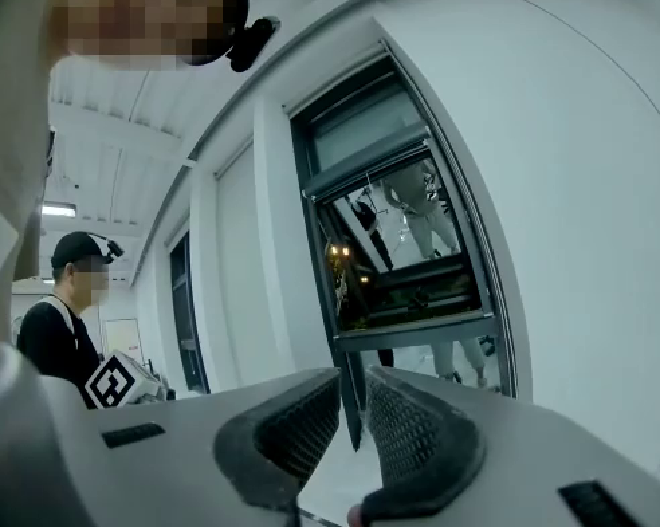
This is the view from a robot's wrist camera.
From where the picture was taken, the spot at (510, 200) is about 14.8 inches away.
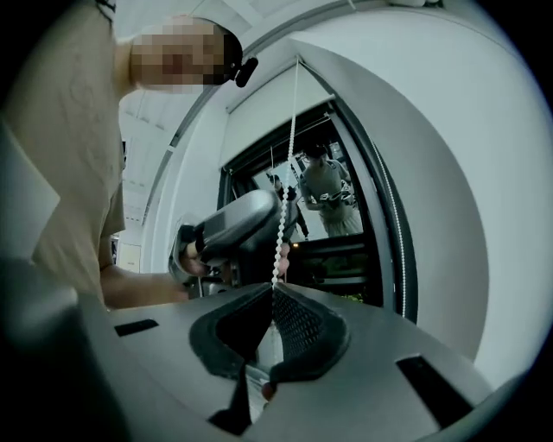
From where the picture was taken, the spot at (366, 157) is about 12.8 inches away.
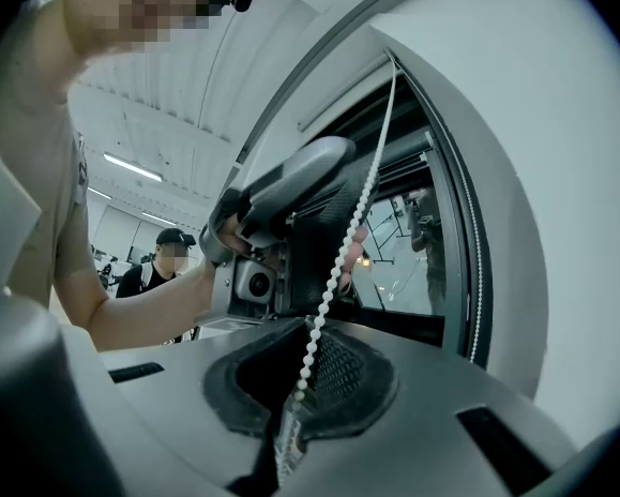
From where the picture was taken, the spot at (224, 155) is about 62.8 inches away.
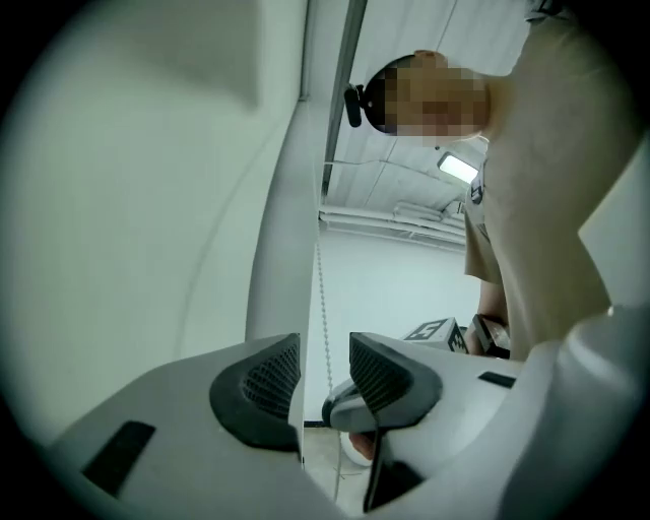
From where the picture was taken, the spot at (296, 328) is about 10.9 inches away.
